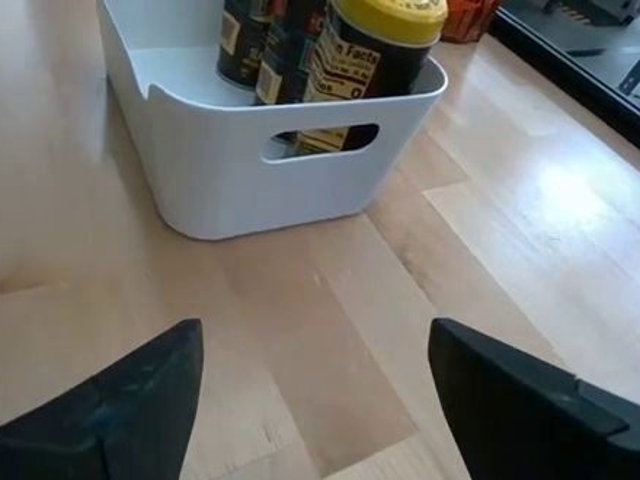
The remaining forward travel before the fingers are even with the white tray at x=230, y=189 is 10 cm.
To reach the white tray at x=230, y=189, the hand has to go left.
